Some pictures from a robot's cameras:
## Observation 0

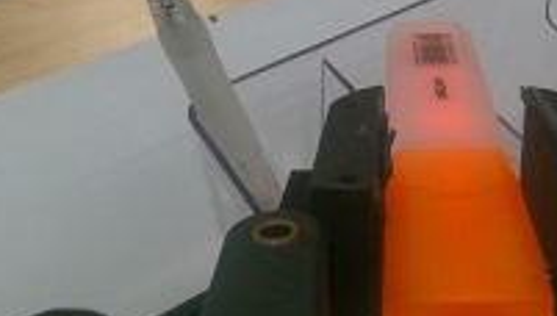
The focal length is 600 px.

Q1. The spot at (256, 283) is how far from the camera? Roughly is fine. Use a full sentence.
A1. The spot at (256, 283) lies at roughly 7 centimeters from the camera.

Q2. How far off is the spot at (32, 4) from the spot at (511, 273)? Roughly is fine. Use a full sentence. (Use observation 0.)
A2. The vector from the spot at (511, 273) to the spot at (32, 4) has a length of 36 centimeters.

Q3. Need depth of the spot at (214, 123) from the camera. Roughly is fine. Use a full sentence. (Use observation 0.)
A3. The spot at (214, 123) lies at roughly 16 centimeters from the camera.

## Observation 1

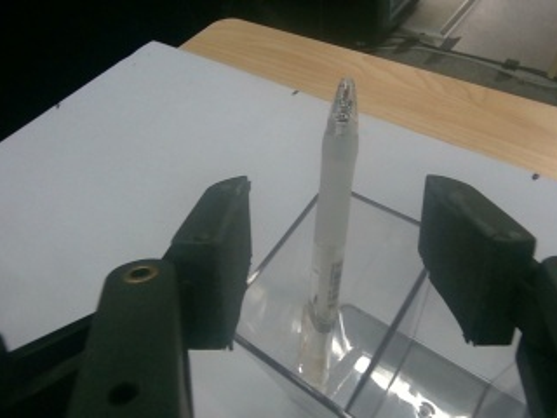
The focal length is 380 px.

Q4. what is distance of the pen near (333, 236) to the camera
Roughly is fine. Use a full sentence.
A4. Looking through the camera, the pen near (333, 236) is about 13 centimeters away.

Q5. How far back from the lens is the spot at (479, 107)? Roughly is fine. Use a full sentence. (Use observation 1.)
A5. Along the camera's viewing axis, the spot at (479, 107) is 31 centimeters out.

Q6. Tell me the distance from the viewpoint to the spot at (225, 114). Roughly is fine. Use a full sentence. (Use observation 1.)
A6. As far as I can tell, the spot at (225, 114) is 33 centimeters from the camera.

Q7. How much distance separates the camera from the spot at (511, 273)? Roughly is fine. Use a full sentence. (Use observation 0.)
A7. The photo places the spot at (511, 273) at a depth of 8 centimeters.

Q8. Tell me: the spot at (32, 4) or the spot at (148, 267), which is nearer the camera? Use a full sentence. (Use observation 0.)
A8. Comparing the spot at (32, 4) with the spot at (148, 267), the nearer to the camera is the spot at (148, 267).

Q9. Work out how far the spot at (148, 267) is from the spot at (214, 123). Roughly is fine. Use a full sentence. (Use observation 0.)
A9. From the spot at (148, 267) to the spot at (214, 123) it is 11 centimeters.

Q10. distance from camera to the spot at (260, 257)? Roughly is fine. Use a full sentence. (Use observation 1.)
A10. The camera sees the spot at (260, 257) at a depth of 24 centimeters.

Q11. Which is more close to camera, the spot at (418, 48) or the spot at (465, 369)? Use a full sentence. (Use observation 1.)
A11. The nearer to the camera, of the spot at (418, 48) and the spot at (465, 369), is the spot at (465, 369).

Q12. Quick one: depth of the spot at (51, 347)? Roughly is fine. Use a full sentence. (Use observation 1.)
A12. Measured from the camera, the spot at (51, 347) is 7 centimeters away.

